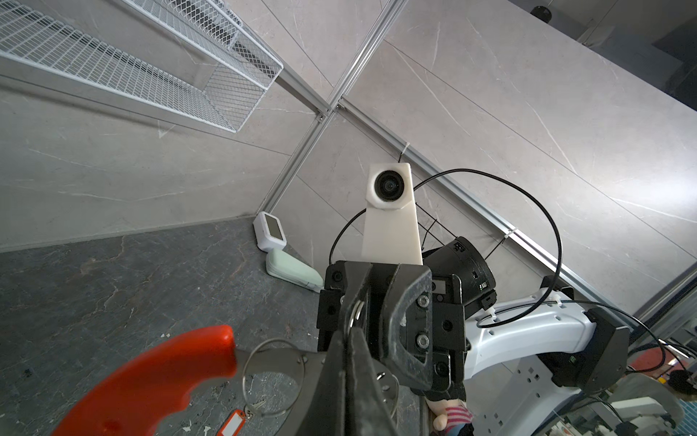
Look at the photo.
**Question:** Depth estimate for the spot at pixel (422, 387), please. Answer in a sentence.
**Answer:** The spot at pixel (422, 387) sits about 133 millimetres away.

**Question:** The spot at pixel (292, 197): how much farther than the spot at pixel (545, 142)? Tell me briefly.
**Answer:** 216 millimetres.

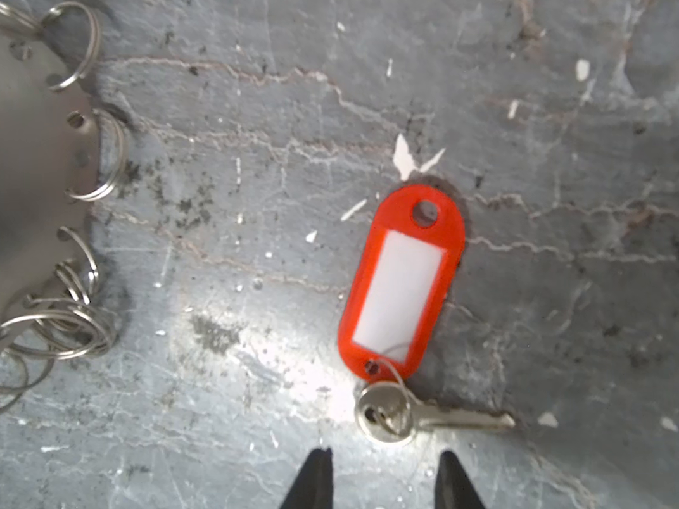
**Question:** Depth estimate for the spot at pixel (75, 188), please. Answer in a sentence.
**Answer:** The spot at pixel (75, 188) sits about 127 millimetres away.

**Question:** The spot at pixel (52, 120): how much farther than the spot at pixel (632, 92)? Tell me briefly.
**Answer:** 36 millimetres.

